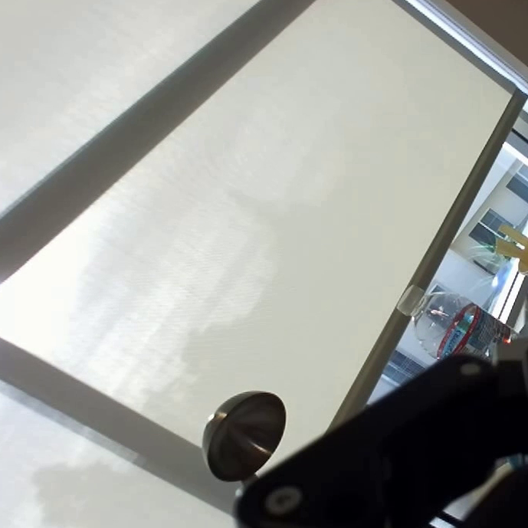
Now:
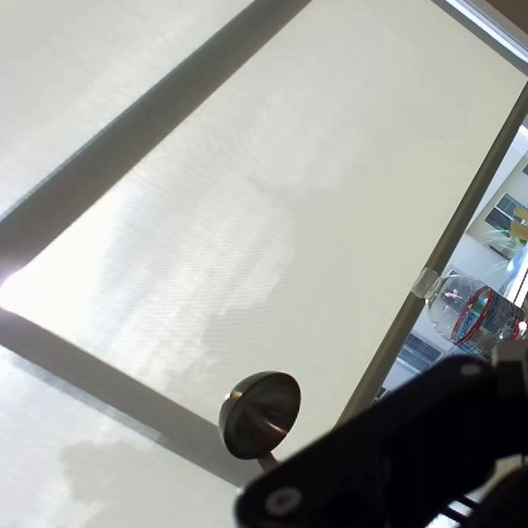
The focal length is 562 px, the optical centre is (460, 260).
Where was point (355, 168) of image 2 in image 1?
[339, 184]
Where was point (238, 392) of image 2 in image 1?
[222, 413]
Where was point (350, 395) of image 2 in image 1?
[336, 410]
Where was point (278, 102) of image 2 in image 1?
[262, 118]
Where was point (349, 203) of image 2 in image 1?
[334, 219]
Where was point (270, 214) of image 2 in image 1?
[254, 230]
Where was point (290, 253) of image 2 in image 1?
[273, 269]
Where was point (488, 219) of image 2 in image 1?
[472, 234]
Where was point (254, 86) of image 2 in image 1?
[238, 102]
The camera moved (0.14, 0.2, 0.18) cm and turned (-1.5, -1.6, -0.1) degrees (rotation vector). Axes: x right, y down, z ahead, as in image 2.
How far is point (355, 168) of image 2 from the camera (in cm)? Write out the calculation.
Match in image 1: (339, 184)
Lens distortion: small
Without the rotation = (339, 184) rotated by (1.5, 1.6, 0.1) degrees = (355, 169)
Shift in y = 169 - 168 = 1 px, too small to triangulate
Estimated depth ≈ 133.8 cm
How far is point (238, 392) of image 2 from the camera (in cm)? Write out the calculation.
Match in image 1: (222, 413)
Lens distortion: small
Without the rotation = (222, 413) rotated by (1.5, 1.6, 0.1) degrees = (242, 395)
Shift in x = 242 - 238 = 4 px, too small to triangulate
Estimated depth ≈ 40.1 cm
